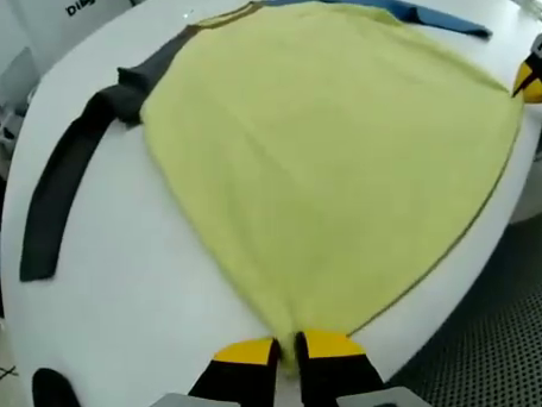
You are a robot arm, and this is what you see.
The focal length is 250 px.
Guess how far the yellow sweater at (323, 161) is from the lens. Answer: 162 mm, roughly.
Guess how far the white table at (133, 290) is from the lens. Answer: 144 mm, roughly.
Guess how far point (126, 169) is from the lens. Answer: 195 mm, roughly.
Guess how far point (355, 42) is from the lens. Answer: 232 mm, roughly.
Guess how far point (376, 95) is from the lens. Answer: 186 mm, roughly.
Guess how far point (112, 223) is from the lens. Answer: 172 mm, roughly.
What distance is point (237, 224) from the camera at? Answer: Its depth is about 149 mm.
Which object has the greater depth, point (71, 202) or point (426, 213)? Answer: Point (71, 202), I'd say.
